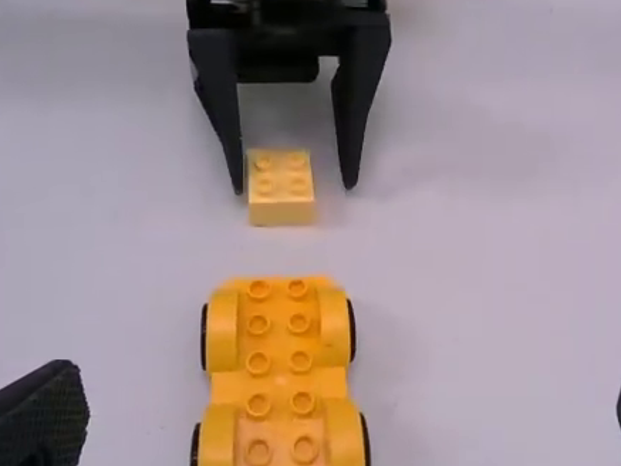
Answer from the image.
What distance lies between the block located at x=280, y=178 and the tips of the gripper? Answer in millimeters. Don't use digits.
one hundred ninety-one millimetres

